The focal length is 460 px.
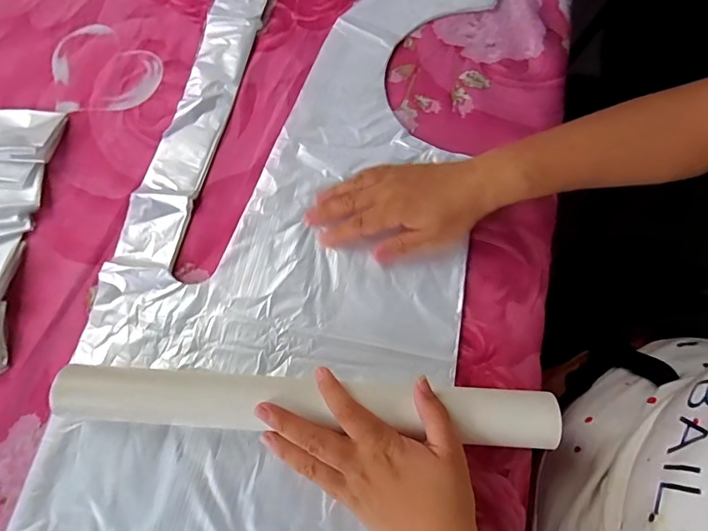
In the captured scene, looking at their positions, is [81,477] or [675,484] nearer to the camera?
[675,484]

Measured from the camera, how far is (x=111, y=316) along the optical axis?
1.262 ft

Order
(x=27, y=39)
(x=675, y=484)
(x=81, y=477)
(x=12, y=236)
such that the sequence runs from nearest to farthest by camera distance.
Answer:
(x=675, y=484), (x=81, y=477), (x=12, y=236), (x=27, y=39)

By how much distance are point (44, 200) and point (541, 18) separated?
529 mm

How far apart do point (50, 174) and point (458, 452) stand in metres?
0.44

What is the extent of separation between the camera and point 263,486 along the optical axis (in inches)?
13.40

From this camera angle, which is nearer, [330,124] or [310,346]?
[310,346]

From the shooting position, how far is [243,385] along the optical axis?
0.34 meters

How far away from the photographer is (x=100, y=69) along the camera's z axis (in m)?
0.48

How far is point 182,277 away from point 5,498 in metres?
0.21

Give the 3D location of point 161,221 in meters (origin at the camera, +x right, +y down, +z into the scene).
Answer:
(-0.175, -0.040, 0.414)

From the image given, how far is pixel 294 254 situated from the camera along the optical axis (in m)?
0.40

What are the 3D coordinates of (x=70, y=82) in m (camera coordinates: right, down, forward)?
(-0.294, -0.190, 0.474)

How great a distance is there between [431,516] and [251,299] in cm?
21.3

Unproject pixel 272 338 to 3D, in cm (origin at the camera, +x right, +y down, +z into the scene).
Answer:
(-6.7, 6.0, 37.7)

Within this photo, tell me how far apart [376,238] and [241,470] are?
210 millimetres

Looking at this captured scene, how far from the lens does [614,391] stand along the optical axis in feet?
1.29

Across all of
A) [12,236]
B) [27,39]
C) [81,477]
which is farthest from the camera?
[27,39]

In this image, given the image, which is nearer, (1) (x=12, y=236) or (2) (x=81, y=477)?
(2) (x=81, y=477)

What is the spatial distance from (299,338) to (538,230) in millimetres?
231

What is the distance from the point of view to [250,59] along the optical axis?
47.5 centimetres

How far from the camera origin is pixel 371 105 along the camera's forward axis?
0.45 metres

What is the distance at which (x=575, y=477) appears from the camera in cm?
35.2
